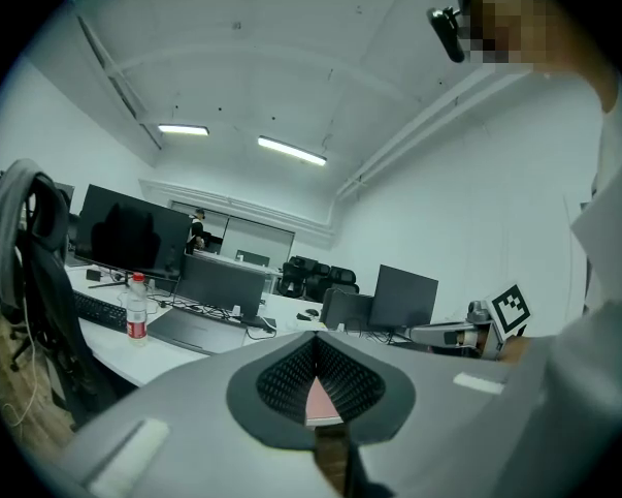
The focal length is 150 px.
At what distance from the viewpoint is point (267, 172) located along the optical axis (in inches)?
140.01

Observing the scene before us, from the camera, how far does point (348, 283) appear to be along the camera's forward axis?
1.702 metres

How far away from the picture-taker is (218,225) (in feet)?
11.911

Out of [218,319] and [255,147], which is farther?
[255,147]

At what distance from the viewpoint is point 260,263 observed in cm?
356.7

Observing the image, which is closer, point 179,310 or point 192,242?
point 179,310

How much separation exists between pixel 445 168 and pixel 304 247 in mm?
3237

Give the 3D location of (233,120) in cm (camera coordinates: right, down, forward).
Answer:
(-149.3, -249.7, 234.9)

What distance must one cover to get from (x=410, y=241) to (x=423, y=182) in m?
0.774

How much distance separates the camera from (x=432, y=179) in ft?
4.789

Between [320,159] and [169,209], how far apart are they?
2.314 metres

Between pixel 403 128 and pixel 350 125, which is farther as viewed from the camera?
pixel 350 125

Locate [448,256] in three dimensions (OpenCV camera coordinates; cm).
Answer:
(123.7, 6.1, 113.3)

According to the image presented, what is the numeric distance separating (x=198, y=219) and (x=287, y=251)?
2.150 m

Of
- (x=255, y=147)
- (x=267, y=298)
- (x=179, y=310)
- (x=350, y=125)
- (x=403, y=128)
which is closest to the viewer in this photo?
(x=179, y=310)

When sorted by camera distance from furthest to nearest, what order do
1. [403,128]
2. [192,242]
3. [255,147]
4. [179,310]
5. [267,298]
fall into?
[255,147] → [192,242] → [403,128] → [267,298] → [179,310]

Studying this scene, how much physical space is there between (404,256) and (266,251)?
3108 mm

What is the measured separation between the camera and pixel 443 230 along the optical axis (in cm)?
124.4

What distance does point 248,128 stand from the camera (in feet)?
8.362

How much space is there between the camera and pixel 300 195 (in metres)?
3.702

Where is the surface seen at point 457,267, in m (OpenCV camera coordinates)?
(1.234, 0.143, 1.016)

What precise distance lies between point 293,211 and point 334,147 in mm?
1674

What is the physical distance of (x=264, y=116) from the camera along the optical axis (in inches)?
88.39
